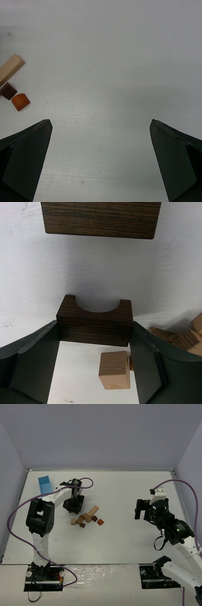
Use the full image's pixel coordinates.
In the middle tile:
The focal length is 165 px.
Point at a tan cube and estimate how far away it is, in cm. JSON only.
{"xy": [114, 369], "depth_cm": 17.4}
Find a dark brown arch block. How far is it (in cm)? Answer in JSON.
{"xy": [94, 322], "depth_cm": 12.8}
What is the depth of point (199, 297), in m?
0.139
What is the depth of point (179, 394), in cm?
6.1
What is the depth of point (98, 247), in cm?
12.2
